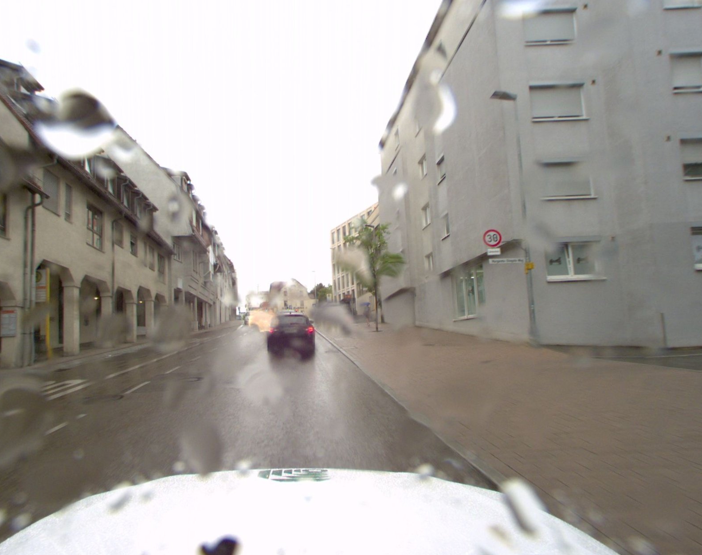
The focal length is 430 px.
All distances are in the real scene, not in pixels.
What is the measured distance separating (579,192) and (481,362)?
7856mm

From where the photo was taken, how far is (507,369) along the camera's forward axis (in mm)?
10251

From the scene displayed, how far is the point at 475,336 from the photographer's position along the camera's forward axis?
1823cm

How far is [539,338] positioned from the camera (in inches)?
587

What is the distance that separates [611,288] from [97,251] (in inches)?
802

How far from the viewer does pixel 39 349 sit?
13647 millimetres

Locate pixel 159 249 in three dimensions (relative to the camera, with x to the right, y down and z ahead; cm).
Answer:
(-1351, -192, 2859)

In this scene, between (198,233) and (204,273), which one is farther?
(204,273)

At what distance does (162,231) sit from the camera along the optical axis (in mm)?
31053

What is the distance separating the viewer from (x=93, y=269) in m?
17.9

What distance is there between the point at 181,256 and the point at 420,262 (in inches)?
742

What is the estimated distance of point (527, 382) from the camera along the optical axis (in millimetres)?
8413

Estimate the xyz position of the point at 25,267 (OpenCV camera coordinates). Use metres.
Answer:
(-10.60, -0.36, 12.62)

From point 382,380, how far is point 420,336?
11019mm

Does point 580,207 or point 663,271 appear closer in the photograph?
point 663,271

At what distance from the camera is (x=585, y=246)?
15.8 metres

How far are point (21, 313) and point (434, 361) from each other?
42.3 feet

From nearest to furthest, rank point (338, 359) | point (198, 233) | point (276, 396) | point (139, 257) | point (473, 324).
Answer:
point (276, 396), point (338, 359), point (473, 324), point (139, 257), point (198, 233)

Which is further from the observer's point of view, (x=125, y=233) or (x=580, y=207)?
(x=125, y=233)

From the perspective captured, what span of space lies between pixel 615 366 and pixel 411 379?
4523mm

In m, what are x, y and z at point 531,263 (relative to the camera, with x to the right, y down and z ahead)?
(5.47, -0.37, 14.48)

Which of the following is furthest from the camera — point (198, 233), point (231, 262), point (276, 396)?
point (231, 262)

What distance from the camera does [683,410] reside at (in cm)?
612
